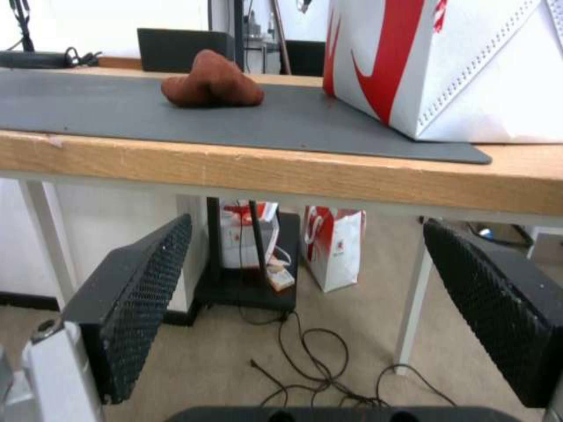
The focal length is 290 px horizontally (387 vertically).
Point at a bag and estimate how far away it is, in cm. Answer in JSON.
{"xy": [331, 236], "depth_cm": 127.9}
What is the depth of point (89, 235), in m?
1.071
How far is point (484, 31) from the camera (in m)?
0.262
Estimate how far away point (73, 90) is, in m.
0.453
